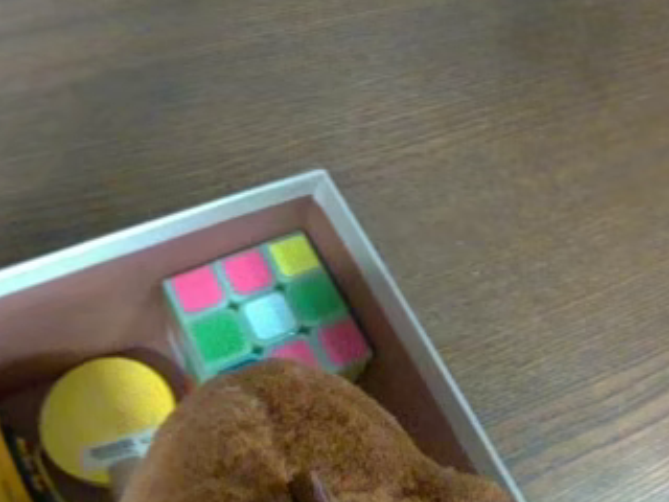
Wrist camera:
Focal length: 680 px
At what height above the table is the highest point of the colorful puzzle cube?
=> about 5.9 centimeters
